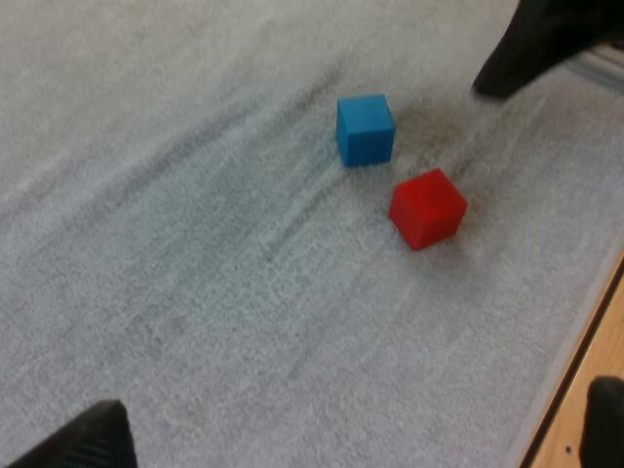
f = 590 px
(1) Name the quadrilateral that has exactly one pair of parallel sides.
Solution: Trapezoid (trapezium in British English)
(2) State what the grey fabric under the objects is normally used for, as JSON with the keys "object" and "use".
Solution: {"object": "grey fabric", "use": "covering a surface"}
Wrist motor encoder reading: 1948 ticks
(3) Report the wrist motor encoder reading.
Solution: The wrist motor encoder reads 1948 ticks.
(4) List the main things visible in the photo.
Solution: Two cubes, grey cloth, wooden surface, black gripper parts
(5) The spot at pixel 308,393 — depth in mm?
Solution: 377 millimetres
(6) ok so the spot at pixel 487,213 and the spot at pixel 515,366, which one is further away from the camera in this shot
Solution: The spot at pixel 487,213
(7) From the camera's point of view, which is nearer: the spot at pixel 75,275 or the spot at pixel 559,78?
Solution: The spot at pixel 75,275
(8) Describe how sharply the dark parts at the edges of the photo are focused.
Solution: Blurry and out of focus
